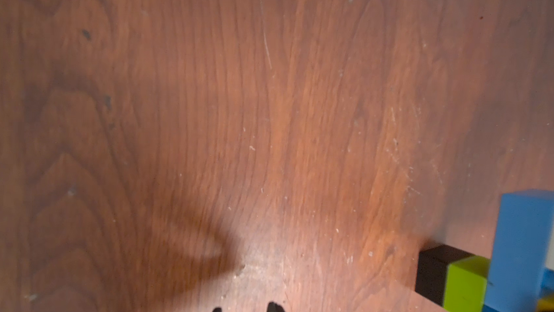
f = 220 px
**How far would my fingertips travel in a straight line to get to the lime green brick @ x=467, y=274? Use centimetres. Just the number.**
13.9

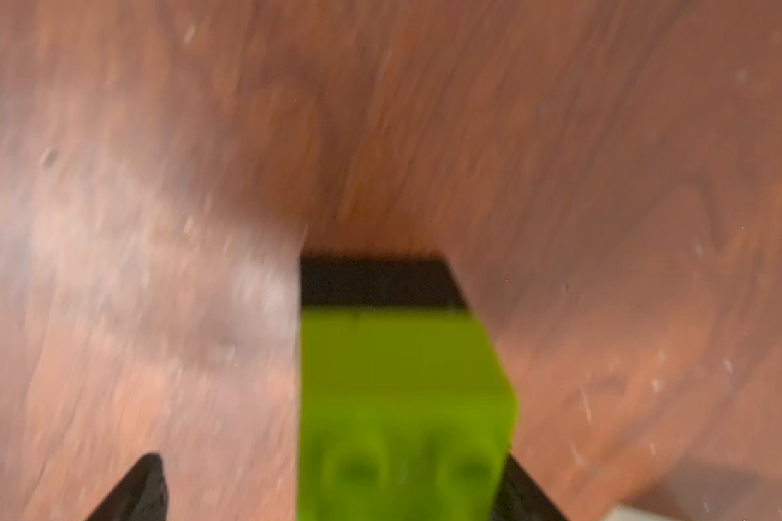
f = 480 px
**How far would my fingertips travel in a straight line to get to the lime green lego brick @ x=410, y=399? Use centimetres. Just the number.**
4.0

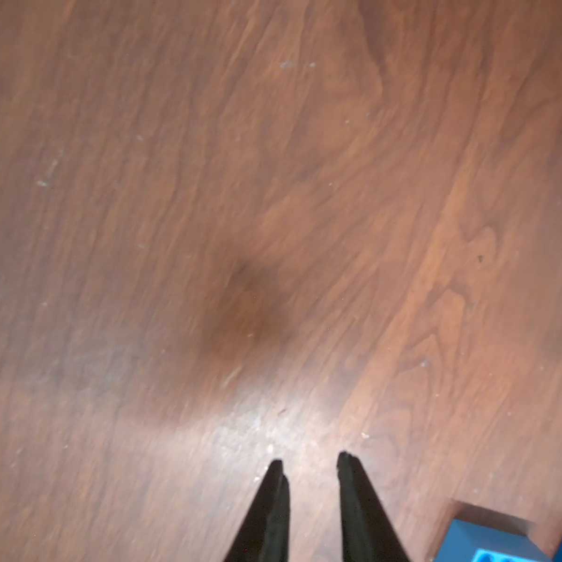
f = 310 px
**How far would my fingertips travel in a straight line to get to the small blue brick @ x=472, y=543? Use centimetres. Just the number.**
12.8

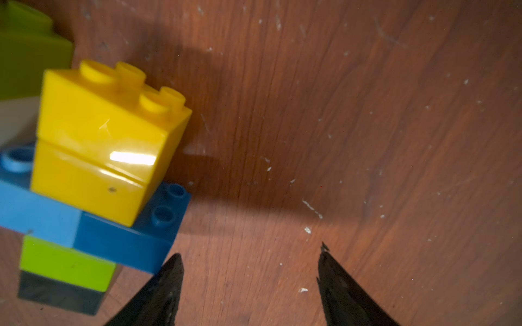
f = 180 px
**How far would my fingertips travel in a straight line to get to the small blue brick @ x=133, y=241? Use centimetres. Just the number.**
5.9

